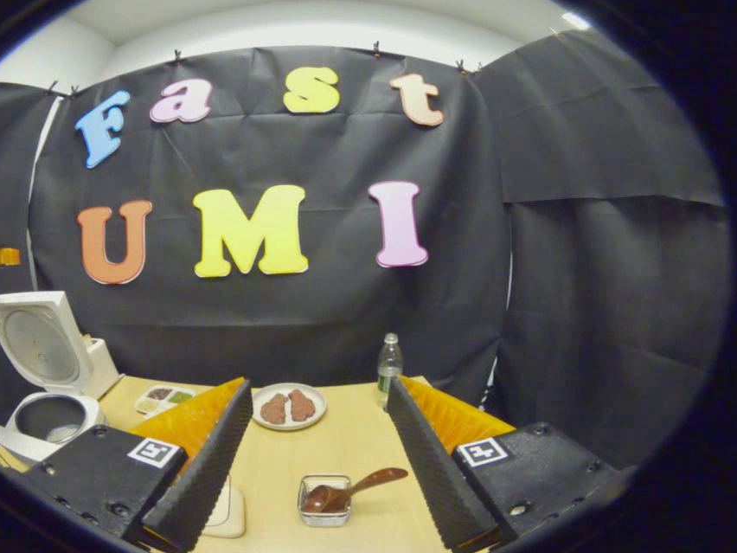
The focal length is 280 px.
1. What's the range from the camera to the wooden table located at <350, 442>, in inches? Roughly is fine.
Approximately 20 inches.
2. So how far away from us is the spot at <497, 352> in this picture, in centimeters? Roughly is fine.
Estimated at 105 centimeters.
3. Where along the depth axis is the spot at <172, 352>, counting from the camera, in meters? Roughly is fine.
Depth: 0.71 meters.
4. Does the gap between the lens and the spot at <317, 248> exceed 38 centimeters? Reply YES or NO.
YES.
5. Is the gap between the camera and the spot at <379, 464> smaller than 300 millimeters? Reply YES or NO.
NO.
